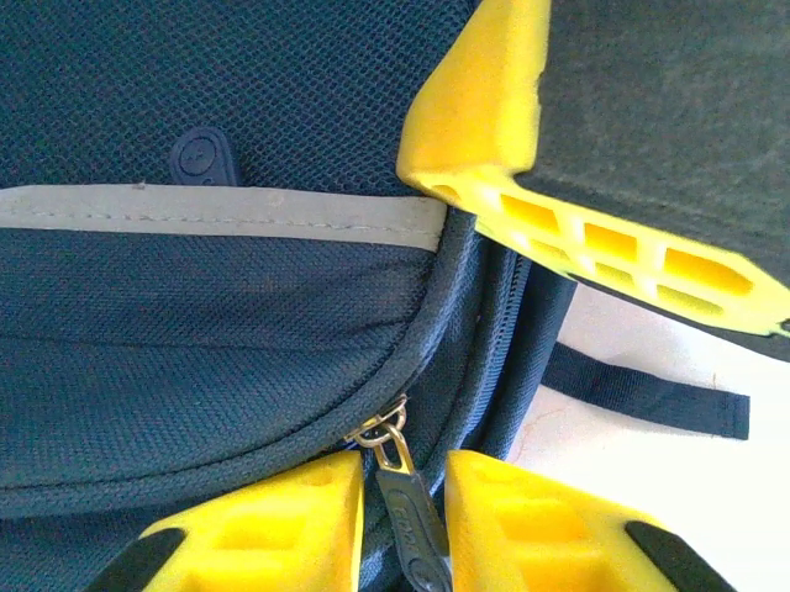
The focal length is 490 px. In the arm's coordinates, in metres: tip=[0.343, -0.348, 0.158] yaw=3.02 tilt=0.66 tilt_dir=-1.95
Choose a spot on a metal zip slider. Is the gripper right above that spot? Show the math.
Metal zip slider: pixel (421, 535)
Going straight down, the gripper lands at: (403, 475)
Offset right in the picture ≈ 0.002 m
Offset up in the picture ≈ -0.010 m
Picture right, in the arm's axes = (cos(yaw), sin(yaw)) = (cos(3.02), sin(3.02)) = (-0.993, 0.121)
Picture up, in the arm's axes = (-sin(yaw), cos(yaw)) = (-0.121, -0.993)
Move = offset right * picture right + offset up * picture up = 0.002 * (-0.993, 0.121) + (-0.010) * (-0.121, -0.993) = (-0.001, 0.010) m
Goal = tip + move = (0.343, -0.348) + (-0.001, 0.010) = (0.342, -0.338) m
Distance to move = sqrt((-0.001)^2 + 0.010^2) = 0.010 m
Lined up (within 0.02 m)? 0.010 < 0.02, so yes
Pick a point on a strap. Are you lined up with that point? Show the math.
Strap: pixel (635, 394)
Going straight down, the gripper lands at: (403, 475)
Offset right in the picture ≈ 0.151 m
Offset up in the picture ≈ 0.011 m
Picture right, in the arm's axes = (cos(yaw), sin(yaw)) = (cos(3.02), sin(3.02)) = (-0.993, 0.121)
Picture up, in the arm's axes = (-sin(yaw), cos(yaw)) = (-0.121, -0.993)
Move = offset right * picture right + offset up * picture up = 0.151 * (-0.993, 0.121) + 0.011 * (-0.121, -0.993) = (-0.151, 0.007) m
Goal = tip + move = (0.343, -0.348) + (-0.151, 0.007) = (0.192, -0.341) m
Distance to move = sqrt((-0.151)^2 + 0.007^2) = 0.151 m
Lined up (within 0.02 m)? 0.151 >= 0.02, so no
